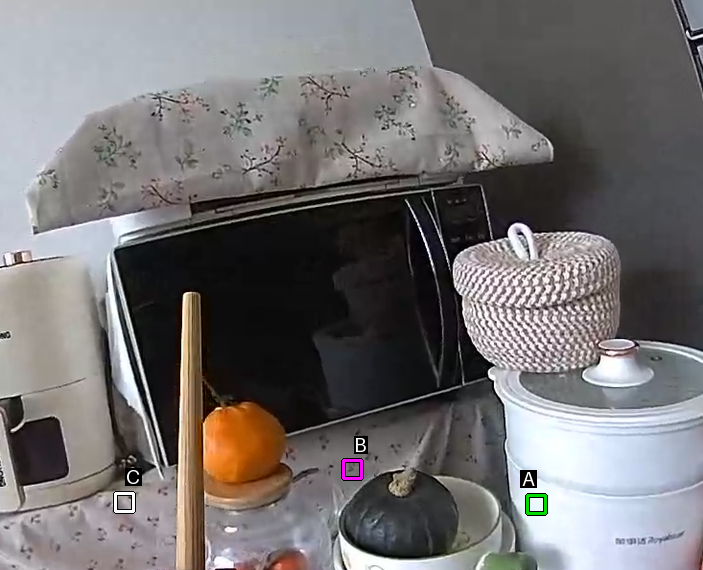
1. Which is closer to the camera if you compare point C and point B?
point C
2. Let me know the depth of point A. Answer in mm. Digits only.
458
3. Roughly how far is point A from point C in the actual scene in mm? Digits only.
442
